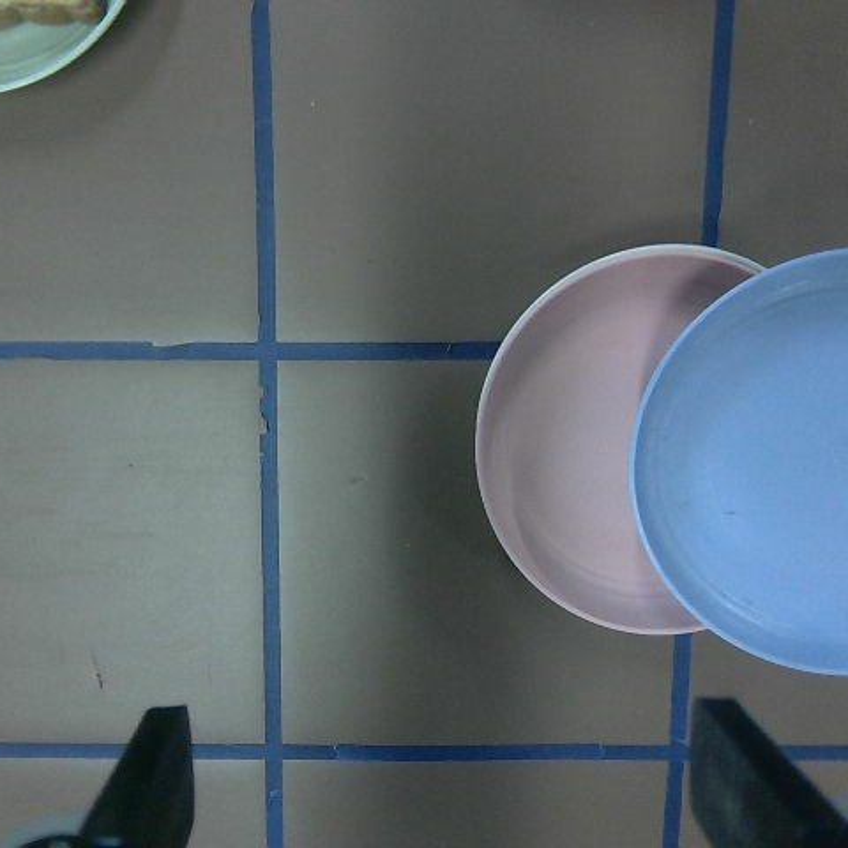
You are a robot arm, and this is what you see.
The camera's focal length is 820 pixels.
what in-plane offset gets the end effector aligned with the pale pink plate near (573, 366) in the wrist cam view
A: right 9.6 centimetres / up 5.8 centimetres B: right 9.6 centimetres / down 5.8 centimetres C: left 9.6 centimetres / up 5.8 centimetres D: left 9.6 centimetres / down 5.8 centimetres
Answer:
A
How far does the hand have to reach forward to get level with the light blue plate near (781, 458)?
A: 57.7 centimetres B: 27.9 centimetres
Answer:
B
How much should the hand move up or down, in its own frame, to line up with the light blue plate near (781, 458)? Give it in cm.
Answer:
up 1.0 centimetres
Looking at the image, how far left or right of the fingertips is the light blue plate near (781, 458)?
A: left 20.3 centimetres B: right 20.3 centimetres
Answer:
B
